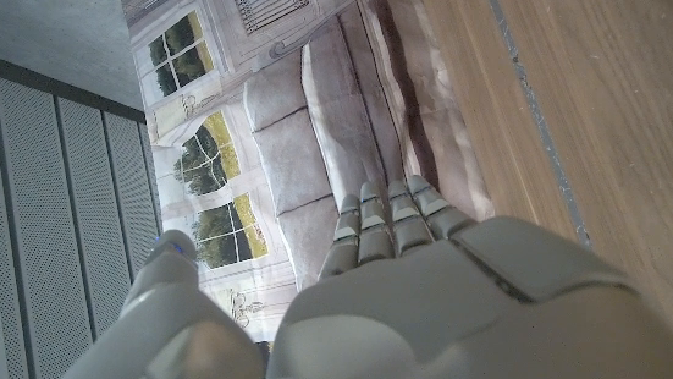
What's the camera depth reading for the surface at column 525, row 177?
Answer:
37.7 cm.
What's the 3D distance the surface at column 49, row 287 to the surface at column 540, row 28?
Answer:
158.4 cm.
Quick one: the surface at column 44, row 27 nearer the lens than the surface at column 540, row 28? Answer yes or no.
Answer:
No.
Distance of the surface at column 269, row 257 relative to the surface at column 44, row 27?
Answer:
124.2 cm.
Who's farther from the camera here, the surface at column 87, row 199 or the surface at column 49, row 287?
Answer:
The surface at column 87, row 199.
